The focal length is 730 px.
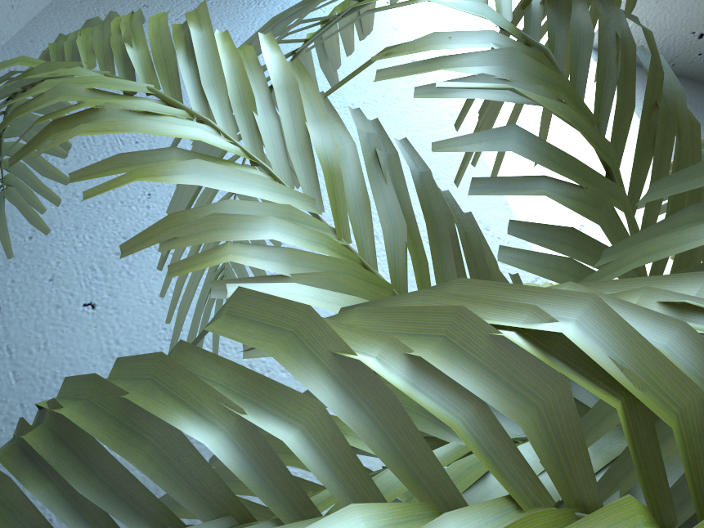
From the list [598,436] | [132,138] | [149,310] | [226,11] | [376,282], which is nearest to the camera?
[598,436]

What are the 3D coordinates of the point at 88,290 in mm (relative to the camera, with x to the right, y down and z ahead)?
(-353, 36, 962)

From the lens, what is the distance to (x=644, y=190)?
138cm

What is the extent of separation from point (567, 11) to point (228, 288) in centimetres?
22

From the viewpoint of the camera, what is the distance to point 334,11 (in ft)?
1.68

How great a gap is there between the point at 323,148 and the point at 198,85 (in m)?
0.07

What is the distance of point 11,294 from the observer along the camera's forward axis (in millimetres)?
931

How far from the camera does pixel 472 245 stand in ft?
1.22

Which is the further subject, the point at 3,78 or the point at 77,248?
the point at 77,248

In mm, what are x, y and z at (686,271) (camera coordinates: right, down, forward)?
(99, 2, 217)

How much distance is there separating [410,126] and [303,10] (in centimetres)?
97

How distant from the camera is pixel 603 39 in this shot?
0.37m

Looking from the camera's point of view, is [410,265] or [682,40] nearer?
[410,265]

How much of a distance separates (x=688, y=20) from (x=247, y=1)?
3.01ft

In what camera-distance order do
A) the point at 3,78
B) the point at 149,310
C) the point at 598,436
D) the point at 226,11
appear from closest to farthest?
the point at 598,436
the point at 3,78
the point at 149,310
the point at 226,11

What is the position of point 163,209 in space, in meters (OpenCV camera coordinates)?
(-0.29, -0.08, 1.09)

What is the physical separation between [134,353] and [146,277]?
5.0 inches

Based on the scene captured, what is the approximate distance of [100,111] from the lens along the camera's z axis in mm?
337

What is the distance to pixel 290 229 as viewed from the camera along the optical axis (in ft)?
1.07

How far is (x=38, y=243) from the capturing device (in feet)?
3.27

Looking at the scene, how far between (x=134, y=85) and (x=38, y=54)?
1059 mm

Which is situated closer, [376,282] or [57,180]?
[376,282]

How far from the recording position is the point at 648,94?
0.37 m
